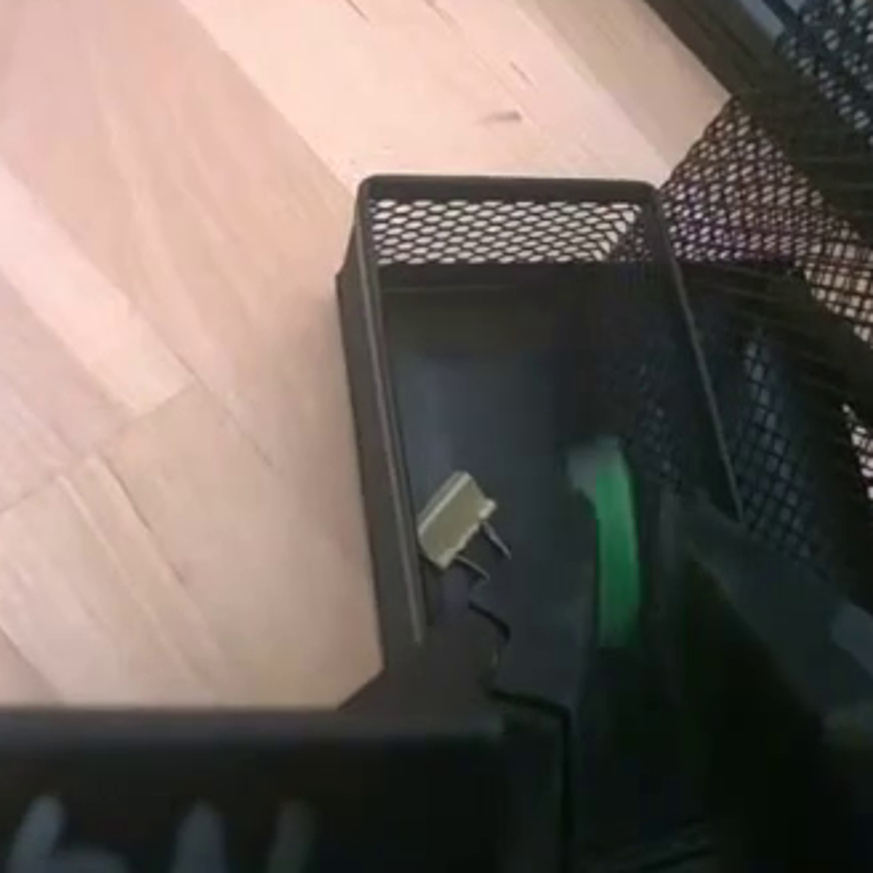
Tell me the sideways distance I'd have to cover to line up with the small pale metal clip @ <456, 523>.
The lateral shift required before the jaws line up with the small pale metal clip @ <456, 523> is 2.7 cm to the left.
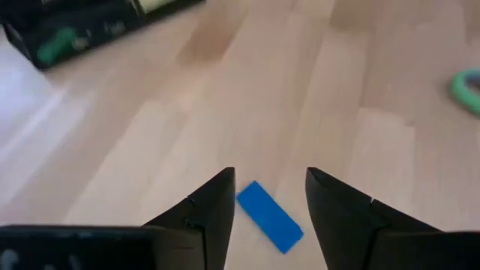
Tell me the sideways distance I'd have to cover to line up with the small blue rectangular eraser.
The lateral shift required before the jaws line up with the small blue rectangular eraser is 0.9 cm to the right.
